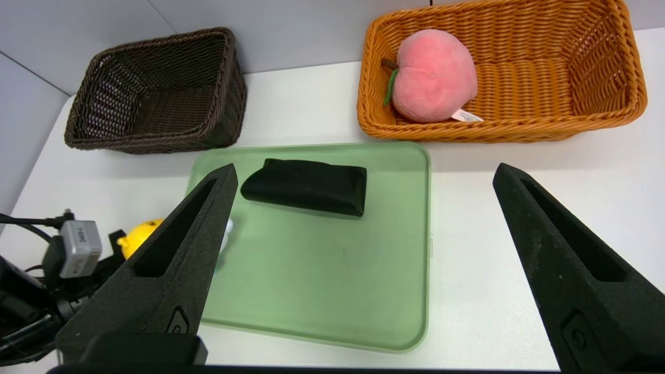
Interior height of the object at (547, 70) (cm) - 7.7cm
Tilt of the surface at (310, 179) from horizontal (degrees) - 9 degrees
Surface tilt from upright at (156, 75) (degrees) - 10 degrees
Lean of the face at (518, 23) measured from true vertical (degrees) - 17 degrees
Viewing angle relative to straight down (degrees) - 29 degrees
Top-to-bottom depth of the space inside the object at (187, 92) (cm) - 9.5cm
